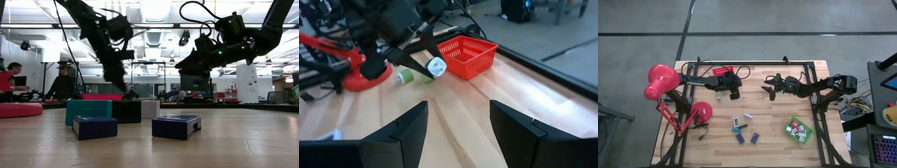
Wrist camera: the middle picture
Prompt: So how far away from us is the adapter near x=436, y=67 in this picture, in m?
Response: 0.268m

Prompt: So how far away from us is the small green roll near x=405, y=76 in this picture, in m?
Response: 0.402m

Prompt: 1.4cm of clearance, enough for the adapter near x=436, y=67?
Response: No

